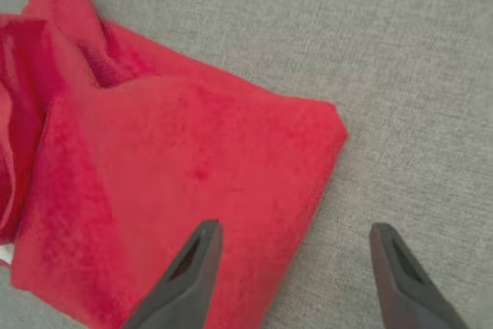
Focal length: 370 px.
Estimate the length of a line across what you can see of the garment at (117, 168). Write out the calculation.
Real size ≈ 14.2 cm
Edge pixels: (50, 305), (176, 52)
Size in the image = √((176 - 50)² + (305 - 52)²) = 283 px
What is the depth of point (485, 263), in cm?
14.8
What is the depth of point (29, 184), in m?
0.18
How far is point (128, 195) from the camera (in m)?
0.17
